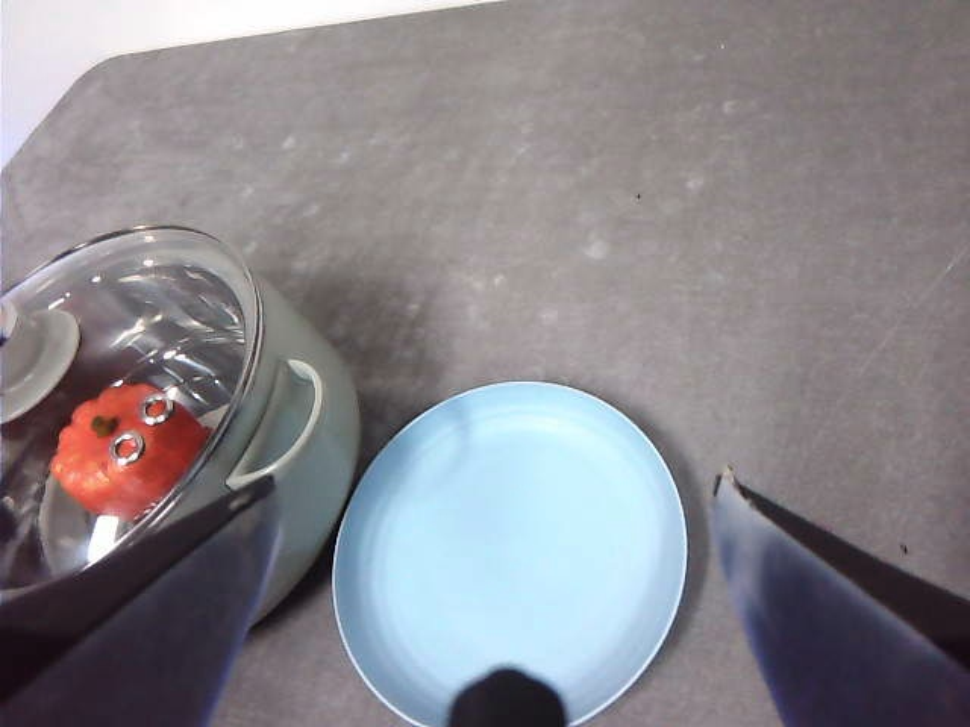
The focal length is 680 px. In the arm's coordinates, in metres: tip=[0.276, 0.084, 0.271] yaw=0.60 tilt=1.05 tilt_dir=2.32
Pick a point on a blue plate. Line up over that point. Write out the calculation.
Blue plate: pixel (513, 536)
Going straight down, the gripper lands: below the picture
Gap right in the picture ≈ -0.054 m
Gap up in the picture ≈ 0.101 m
Picture right, in the arm's axes = (cos(yaw), sin(yaw)) = (cos(0.60), sin(0.60)) = (0.825, 0.565)
Picture up, in the arm's axes = (-sin(yaw), cos(yaw)) = (-0.565, 0.825)
Move = gap right × picture right + gap up × picture up = -0.054 × (0.825, 0.565) + 0.101 × (-0.565, 0.825) = (-0.102, 0.053) m
Goal = tip + move = (0.276, 0.084) + (-0.102, 0.053) = (0.174, 0.137) m
Distance to move = √((-0.102)² + 0.053²) = 0.115 m
Lined up already (within 0.02 m)? 0.115 ≥ 0.02, so no
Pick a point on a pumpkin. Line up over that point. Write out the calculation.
Pumpkin: pixel (129, 443)
Going straight down, the gripper lands: below the picture
Gap right in the picture ≈ -0.251 m
Gap up in the picture ≈ 0.136 m
Picture right, in the arm's axes = (cos(yaw), sin(yaw)) = (cos(0.60), sin(0.60)) = (0.825, 0.565)
Picture up, in the arm's axes = (-sin(yaw), cos(yaw)) = (-0.565, 0.825)
Move = gap right × picture right + gap up × picture up = -0.251 × (0.825, 0.565) + 0.136 × (-0.565, 0.825) = (-0.284, -0.030) m
Goal = tip + move = (0.276, 0.084) + (-0.284, -0.030) = (-0.008, 0.054) m
Distance to move = √((-0.284)² + (-0.030)²) = 0.286 m
Lined up already (within 0.02 m)? 0.286 ≥ 0.02, so no
